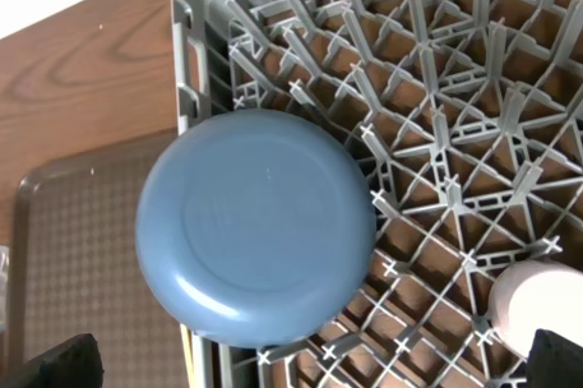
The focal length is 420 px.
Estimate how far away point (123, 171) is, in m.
0.507
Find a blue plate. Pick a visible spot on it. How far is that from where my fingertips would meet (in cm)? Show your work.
Where the fingertips would meet: at (316, 368), depth ≈ 9.5 cm
Blue plate: at (258, 216), depth ≈ 30.4 cm
Ahead = object depth - fingertip depth = 30.4 - 9.5 = 20.9 cm
Right of the fingertips ≈ -4.3 cm
Down from the fingertips ≈ -3.5 cm
Straight-line distance = sqrt(ahead^2 + right^2 + down^2) = sqrt(20.9^2 + (-4.3)^2 + (-3.5)^2) = 21.6 cm
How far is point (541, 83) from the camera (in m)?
0.351
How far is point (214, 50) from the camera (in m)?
0.442
